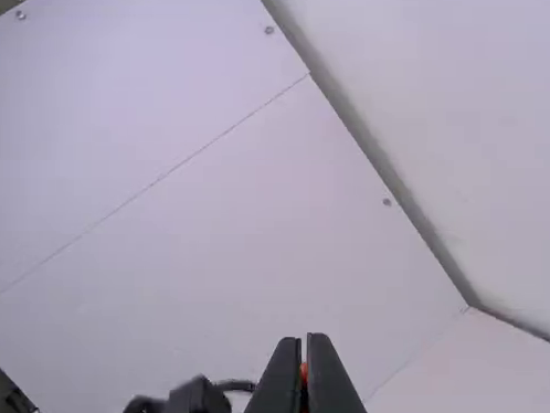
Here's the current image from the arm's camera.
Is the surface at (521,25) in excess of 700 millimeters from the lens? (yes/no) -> No.
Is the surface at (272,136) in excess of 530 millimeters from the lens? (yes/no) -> Yes.
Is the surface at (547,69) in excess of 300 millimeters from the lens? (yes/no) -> Yes.
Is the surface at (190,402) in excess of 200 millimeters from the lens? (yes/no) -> No.
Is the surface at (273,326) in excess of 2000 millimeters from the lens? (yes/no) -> No.
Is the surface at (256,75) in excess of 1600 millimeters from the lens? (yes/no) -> No.
